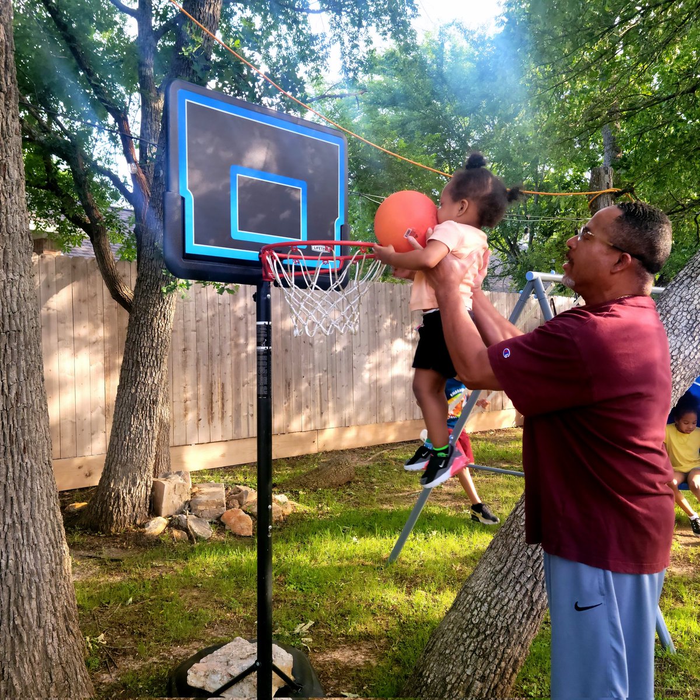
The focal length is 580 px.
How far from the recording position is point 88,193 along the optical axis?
5340mm

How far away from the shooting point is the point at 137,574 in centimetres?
431

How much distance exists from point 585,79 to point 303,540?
6.86 m

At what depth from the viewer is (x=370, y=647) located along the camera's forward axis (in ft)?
11.3

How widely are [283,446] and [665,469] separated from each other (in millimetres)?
6273

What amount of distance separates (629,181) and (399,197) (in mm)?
7702

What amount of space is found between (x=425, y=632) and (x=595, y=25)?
6286 millimetres

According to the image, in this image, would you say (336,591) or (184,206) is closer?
(184,206)

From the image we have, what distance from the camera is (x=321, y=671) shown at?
10.6ft

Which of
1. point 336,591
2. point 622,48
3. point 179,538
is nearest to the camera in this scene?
point 336,591

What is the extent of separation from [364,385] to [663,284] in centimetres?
1308

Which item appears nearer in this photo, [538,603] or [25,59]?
[538,603]

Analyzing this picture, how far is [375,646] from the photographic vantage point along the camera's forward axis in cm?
346

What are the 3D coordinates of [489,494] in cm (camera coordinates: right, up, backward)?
(162, -168, -668)

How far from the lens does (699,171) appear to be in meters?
7.74

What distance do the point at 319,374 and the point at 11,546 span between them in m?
5.77

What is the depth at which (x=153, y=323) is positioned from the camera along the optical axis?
5344mm

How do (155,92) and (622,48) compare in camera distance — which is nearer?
(155,92)

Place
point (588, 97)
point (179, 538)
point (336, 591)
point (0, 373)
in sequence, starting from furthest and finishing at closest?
point (588, 97) → point (179, 538) → point (336, 591) → point (0, 373)

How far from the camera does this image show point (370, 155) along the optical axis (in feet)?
31.2

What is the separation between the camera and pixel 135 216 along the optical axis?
5543 mm

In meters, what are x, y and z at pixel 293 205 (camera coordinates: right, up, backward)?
(-0.32, 0.82, -3.28)

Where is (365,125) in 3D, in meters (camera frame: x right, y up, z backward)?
(0.31, 4.54, -11.65)
